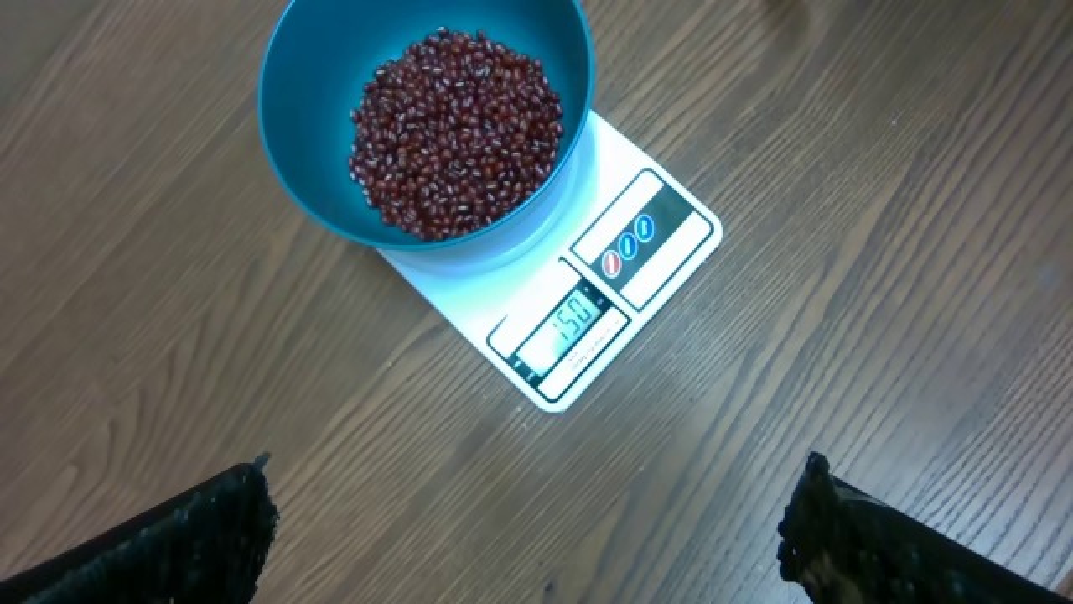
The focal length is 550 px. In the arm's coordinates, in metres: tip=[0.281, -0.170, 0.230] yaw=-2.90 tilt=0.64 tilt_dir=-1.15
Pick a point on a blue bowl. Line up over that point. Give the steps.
Blue bowl: pixel (337, 36)
Spot straight below the gripper: (589, 426)
Gap right in the image ≈ -0.135 m
Gap up in the image ≈ 0.214 m
Image right, in the arm's axes = (cos(yaw), sin(yaw)) = (cos(-2.90), sin(-2.90)) = (-0.971, -0.239)
Image up, in the arm's axes = (-sin(yaw), cos(yaw)) = (0.239, -0.971)
Move = gap right × image right + gap up × image up = -0.135 × (-0.971, -0.239) + 0.214 × (0.239, -0.971) = (0.182, -0.176) m
New position = tip + move = (0.281, -0.170) + (0.182, -0.176) = (0.463, -0.346) m
Distance to move = √(0.182² + (-0.176)²) = 0.253 m
Lined up before moving (within 0.02 m)? 0.253 ≥ 0.02, so no
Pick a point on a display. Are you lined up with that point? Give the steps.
Display: pixel (575, 316)
Spot straight below the gripper: (589, 426)
Gap right in the image ≈ -0.007 m
Gap up in the image ≈ 0.064 m
Image right, in the arm's axes = (cos(yaw), sin(yaw)) = (cos(-2.90), sin(-2.90)) = (-0.971, -0.239)
Image up, in the arm's axes = (-sin(yaw), cos(yaw)) = (0.239, -0.971)
Move = gap right × image right + gap up × image up = -0.007 × (-0.971, -0.239) + 0.064 × (0.239, -0.971) = (0.022, -0.060) m
New position = tip + move = (0.281, -0.170) + (0.022, -0.060) = (0.303, -0.230) m
Distance to move = √(0.022² + (-0.060)²) = 0.064 m
Lined up (within 0.02 m)? 0.064 ≥ 0.02, so no
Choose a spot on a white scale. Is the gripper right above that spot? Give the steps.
White scale: pixel (549, 291)
Spot straight below the gripper: (589, 426)
Gap right in the image ≈ -0.023 m
Gap up in the image ≈ 0.079 m
Image right, in the arm's axes = (cos(yaw), sin(yaw)) = (cos(-2.90), sin(-2.90)) = (-0.971, -0.239)
Image up, in the arm's axes = (-sin(yaw), cos(yaw)) = (0.239, -0.971)
Move = gap right × image right + gap up × image up = -0.023 × (-0.971, -0.239) + 0.079 × (0.239, -0.971) = (0.041, -0.071) m
New position = tip + move = (0.281, -0.170) + (0.041, -0.071) = (0.322, -0.241) m
Distance to move = √(0.041² + (-0.071)²) = 0.082 m
Lined up (within 0.02 m)? 0.082 ≥ 0.02, so no
